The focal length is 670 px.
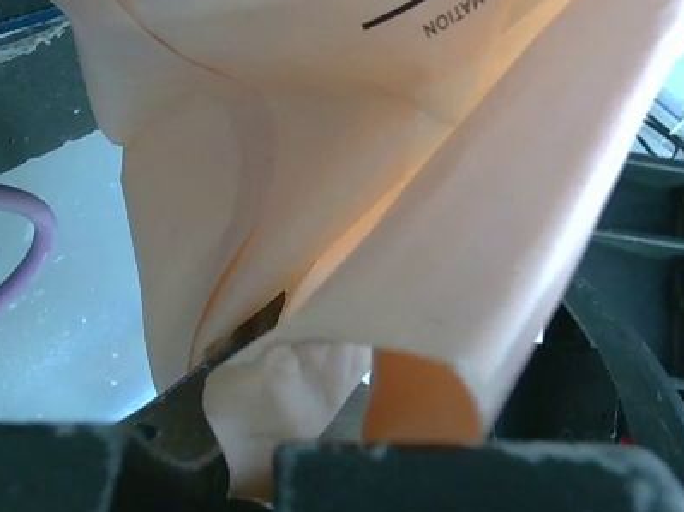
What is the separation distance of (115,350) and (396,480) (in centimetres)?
42.6

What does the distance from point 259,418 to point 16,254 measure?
21.1cm

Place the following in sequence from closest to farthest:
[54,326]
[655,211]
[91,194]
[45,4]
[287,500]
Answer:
[287,500]
[45,4]
[655,211]
[91,194]
[54,326]

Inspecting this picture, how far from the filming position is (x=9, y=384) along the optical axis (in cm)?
34.2

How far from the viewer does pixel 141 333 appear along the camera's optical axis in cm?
44.4

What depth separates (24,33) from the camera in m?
0.17

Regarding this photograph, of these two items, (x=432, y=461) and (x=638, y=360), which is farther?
(x=638, y=360)

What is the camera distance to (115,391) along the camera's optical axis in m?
0.50

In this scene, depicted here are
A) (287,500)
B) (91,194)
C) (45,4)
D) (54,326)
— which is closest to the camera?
(287,500)

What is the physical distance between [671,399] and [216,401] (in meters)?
0.14

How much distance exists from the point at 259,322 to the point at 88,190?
0.17 m

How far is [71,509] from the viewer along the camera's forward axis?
3.2 centimetres

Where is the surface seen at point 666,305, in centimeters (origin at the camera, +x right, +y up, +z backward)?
(9.5, -1.4, -20.0)

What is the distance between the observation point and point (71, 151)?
0.759 ft

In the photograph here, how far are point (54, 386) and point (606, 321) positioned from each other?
0.33 m

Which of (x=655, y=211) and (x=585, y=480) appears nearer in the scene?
(x=585, y=480)

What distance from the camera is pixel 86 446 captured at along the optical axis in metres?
0.03

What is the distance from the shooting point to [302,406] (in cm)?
8.3

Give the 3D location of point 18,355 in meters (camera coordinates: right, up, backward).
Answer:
(-0.159, -0.049, -0.325)

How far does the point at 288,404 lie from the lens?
8.3 centimetres

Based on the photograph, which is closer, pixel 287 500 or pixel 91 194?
pixel 287 500

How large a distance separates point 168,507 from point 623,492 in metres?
0.03

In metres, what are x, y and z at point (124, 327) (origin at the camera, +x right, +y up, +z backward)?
(-0.135, -0.045, -0.413)
